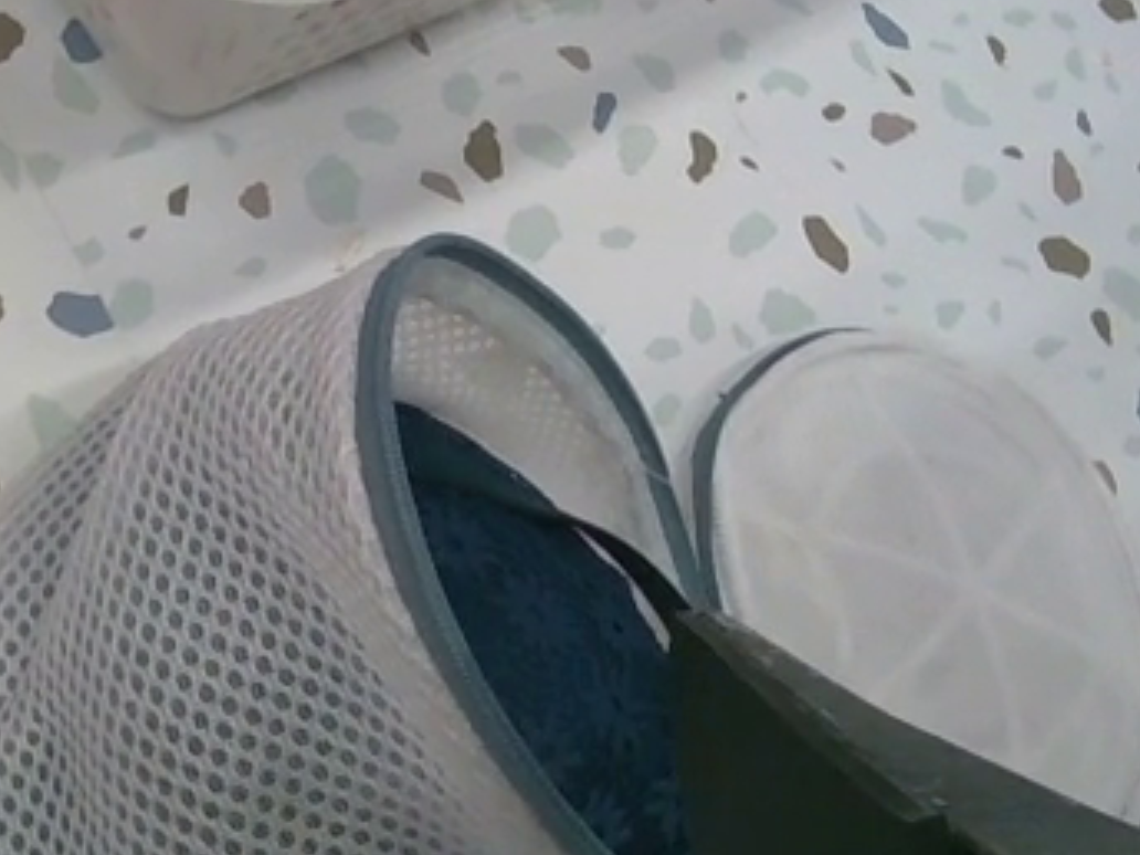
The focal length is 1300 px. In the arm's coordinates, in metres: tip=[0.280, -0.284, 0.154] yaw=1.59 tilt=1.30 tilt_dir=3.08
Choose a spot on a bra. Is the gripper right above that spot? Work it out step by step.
Bra: at (541, 651)
Where the gripper would land: (237, 717)
Gap right in the picture ≈ 0.059 m
Gap up in the picture ≈ 0.021 m
Picture right, in the arm's axes = (cos(yaw), sin(yaw)) = (cos(1.59), sin(1.59)) = (-0.019, 1.000)
Picture up, in the arm's axes = (-sin(yaw), cos(yaw)) = (-1.000, -0.019)
Move = gap right × picture right + gap up × picture up = 0.059 × (-0.019, 1.000) + 0.021 × (-1.000, -0.019) = (-0.022, 0.059) m
New position = tip + move = (0.280, -0.284) + (-0.022, 0.059) = (0.258, -0.225) m
Length of the move = √((-0.022)² + 0.059²) = 0.063 m
Lined up (within 0.02 m)? 0.063 ≥ 0.02, so no
